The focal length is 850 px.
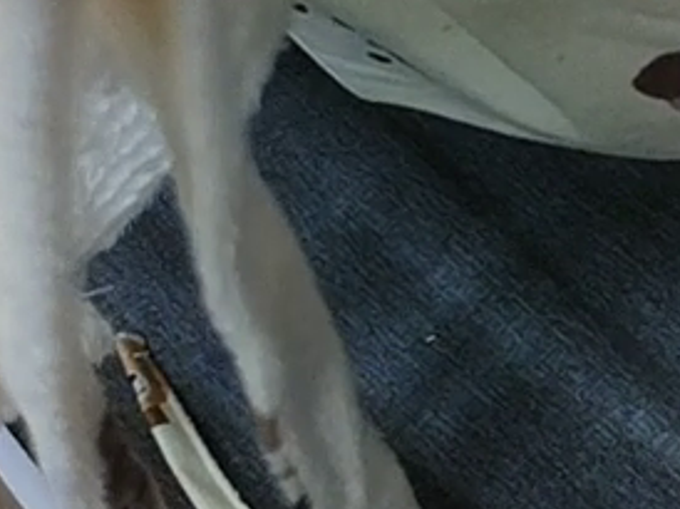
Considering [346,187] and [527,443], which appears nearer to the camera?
[527,443]

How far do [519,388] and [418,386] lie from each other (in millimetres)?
30

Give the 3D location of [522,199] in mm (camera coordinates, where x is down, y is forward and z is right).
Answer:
(-18, 279, 61)

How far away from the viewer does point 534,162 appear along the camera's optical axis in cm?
28.7

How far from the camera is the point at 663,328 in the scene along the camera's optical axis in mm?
255

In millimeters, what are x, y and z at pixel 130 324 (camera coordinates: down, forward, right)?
(22, 258, -65)

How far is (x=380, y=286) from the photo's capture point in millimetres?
265

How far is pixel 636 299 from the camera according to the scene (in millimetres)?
261

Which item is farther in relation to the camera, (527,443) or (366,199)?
(366,199)

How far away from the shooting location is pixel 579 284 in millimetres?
263

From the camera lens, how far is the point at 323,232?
274mm

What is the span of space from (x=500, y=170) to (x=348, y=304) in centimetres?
7.1

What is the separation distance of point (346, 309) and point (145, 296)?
0.205 ft

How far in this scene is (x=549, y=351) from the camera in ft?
0.823

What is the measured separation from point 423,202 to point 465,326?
4.4 cm

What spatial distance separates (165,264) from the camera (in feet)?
0.868

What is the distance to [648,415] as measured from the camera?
0.240 m

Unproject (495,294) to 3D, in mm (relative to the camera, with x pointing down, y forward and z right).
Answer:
(12, 260, 48)

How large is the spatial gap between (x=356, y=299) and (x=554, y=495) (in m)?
0.084
